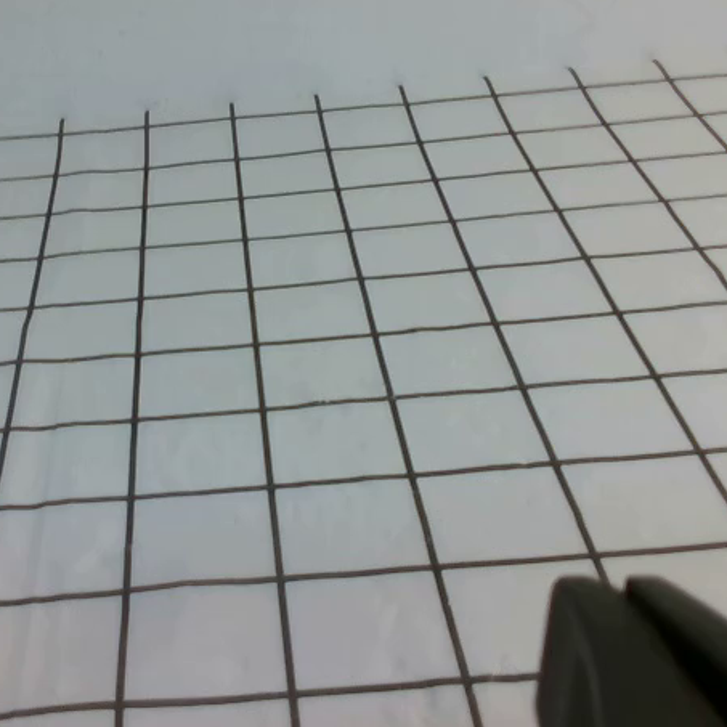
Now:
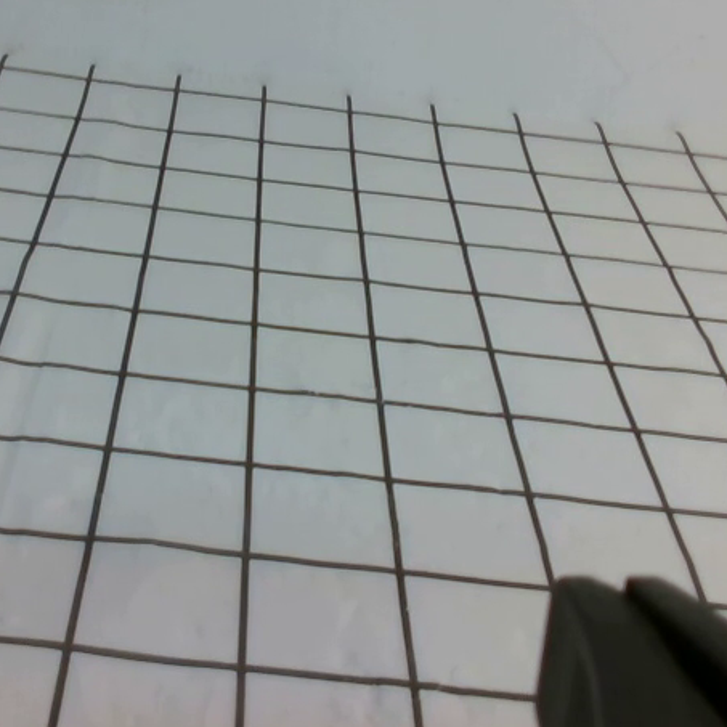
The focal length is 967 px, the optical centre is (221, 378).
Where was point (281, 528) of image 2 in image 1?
[312, 545]
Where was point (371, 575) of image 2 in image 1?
[408, 575]
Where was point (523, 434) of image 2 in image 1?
[541, 402]
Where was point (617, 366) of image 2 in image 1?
[626, 314]
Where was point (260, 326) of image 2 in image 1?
[262, 345]
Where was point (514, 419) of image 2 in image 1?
[529, 389]
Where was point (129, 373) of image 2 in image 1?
[140, 418]
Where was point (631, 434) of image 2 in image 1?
[651, 380]
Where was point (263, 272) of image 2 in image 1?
[258, 290]
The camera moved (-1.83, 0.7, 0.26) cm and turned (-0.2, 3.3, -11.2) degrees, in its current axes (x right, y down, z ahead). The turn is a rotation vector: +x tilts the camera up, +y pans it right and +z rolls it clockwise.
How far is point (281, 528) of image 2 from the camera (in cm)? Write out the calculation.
In image 1: (312, 545)
Lens distortion: small
With the camera's turn undone = (312, 545) rotated by (0.2, -3.3, 11.2) degrees = (223, 550)
Disparity in x = 223 - 281 = -58 px
Pixels from centre = 223 - 221 = 2 px
Depth = (focal length · move right - pixels from centre · move ahead) / disparity = (967 · (-1.83) - 2 · 0.26) / (-58) = (-1769.61 - 0.52) / (-58) = -1770.13 / (-58) = 30.5 cm
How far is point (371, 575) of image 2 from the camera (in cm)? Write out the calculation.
In image 1: (408, 575)
Lens distortion: small
With the camera's turn undone = (408, 575) rotated by (0.2, -3.3, 11.2) degrees = (310, 597)
Disparity in x = 310 - 371 = -61 px
Pixels from centre = 310 - 221 = 89 px
Depth = (focal length · move right - pixels from centre · move ahead) / disparity = (967 · (-1.83) - 89 · 0.26) / (-61) = (-1769.61 - 23.14) / (-61) = -1792.75 / (-61) = 29.4 cm
